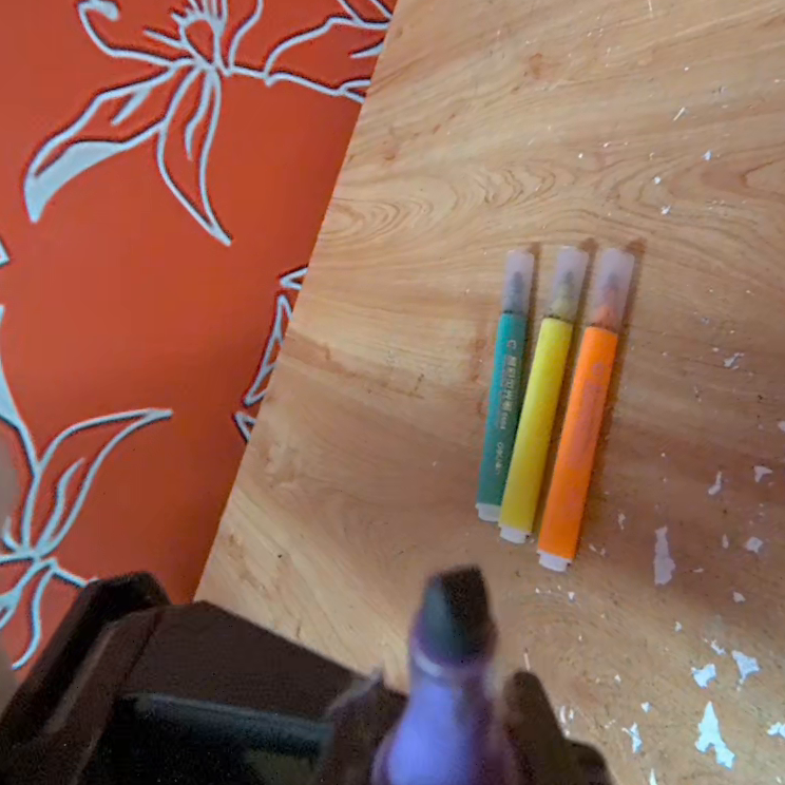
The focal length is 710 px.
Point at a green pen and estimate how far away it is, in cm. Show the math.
Location: (506, 367)
Edges: (490, 521), (522, 250)
Size in the image = sqrt((522 - 490)**2 + (521 - 250)**2) = 273 px
Real size ~ 13.7 cm
Distance = focal length * real size / size in the image = 710 * 13.7 / 273 = 35.6 cm
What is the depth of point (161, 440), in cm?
67.5
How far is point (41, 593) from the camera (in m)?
0.63
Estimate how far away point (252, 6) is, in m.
0.70
